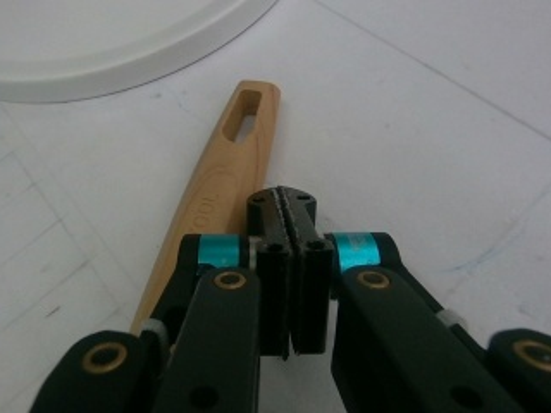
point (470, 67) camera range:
13 centimeters
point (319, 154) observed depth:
12 centimeters
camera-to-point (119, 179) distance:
12 centimeters
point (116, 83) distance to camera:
14 centimeters
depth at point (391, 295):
6 centimeters
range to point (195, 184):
9 centimeters
